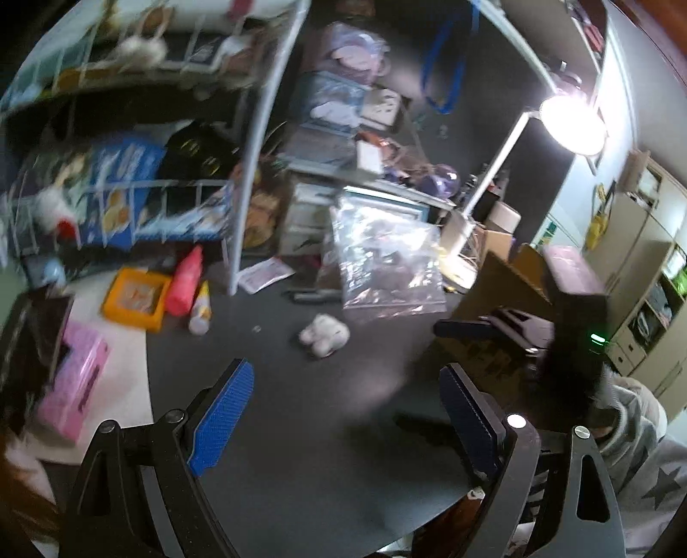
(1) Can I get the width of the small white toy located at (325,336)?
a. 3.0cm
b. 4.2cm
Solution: b
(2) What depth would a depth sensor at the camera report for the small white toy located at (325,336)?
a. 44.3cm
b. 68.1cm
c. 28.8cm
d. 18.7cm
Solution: c
